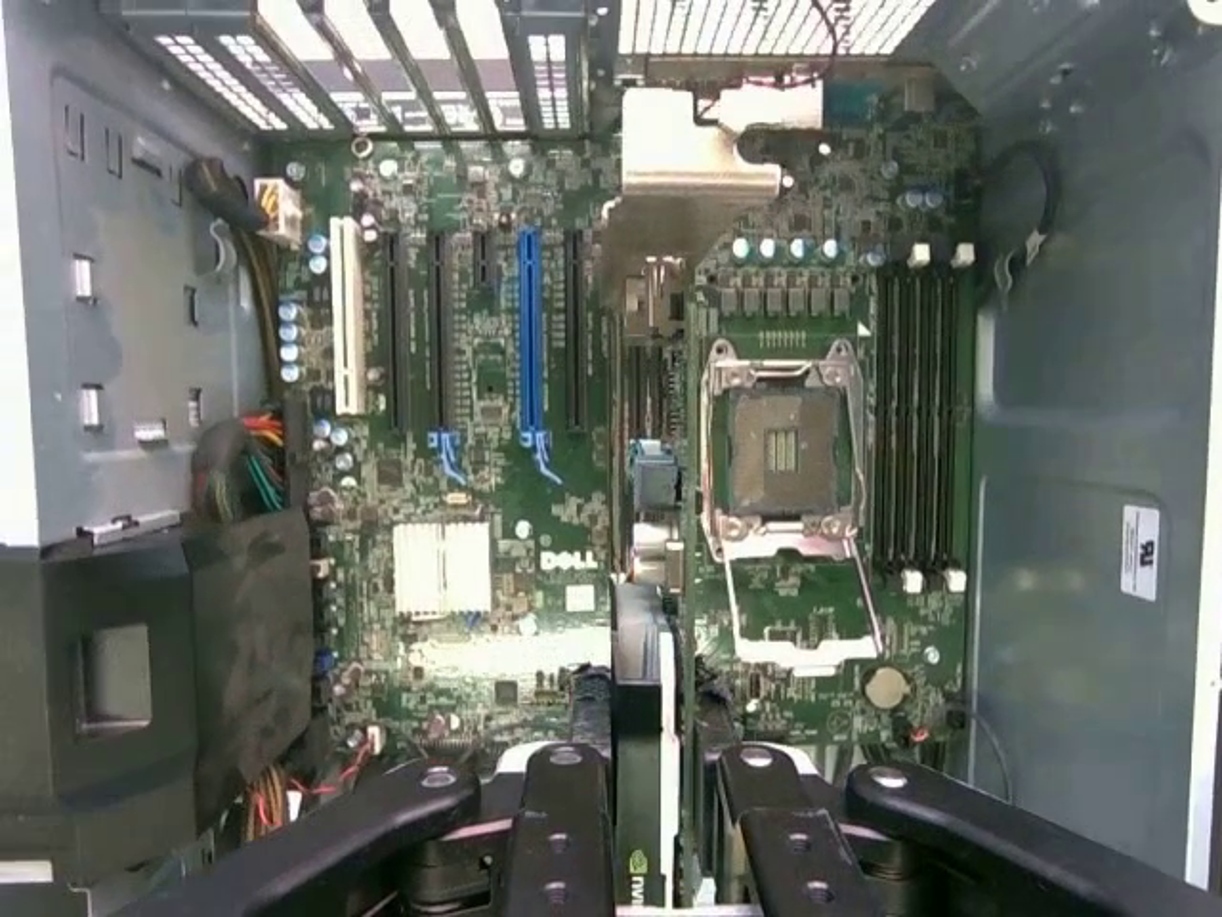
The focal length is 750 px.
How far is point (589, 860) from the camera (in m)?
0.079
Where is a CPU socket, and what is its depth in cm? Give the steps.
Pixel: (783, 421)
Endpoints: (782, 360), (782, 549)
Apparent size = 549 − 360 = 189 px
Physical size ≈ 8.7 cm
Depth = focal length × physical size ÷ apparent size = 750 × 8.7 ÷ 189 = 34.5 cm
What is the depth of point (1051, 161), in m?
0.292
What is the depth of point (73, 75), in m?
0.220
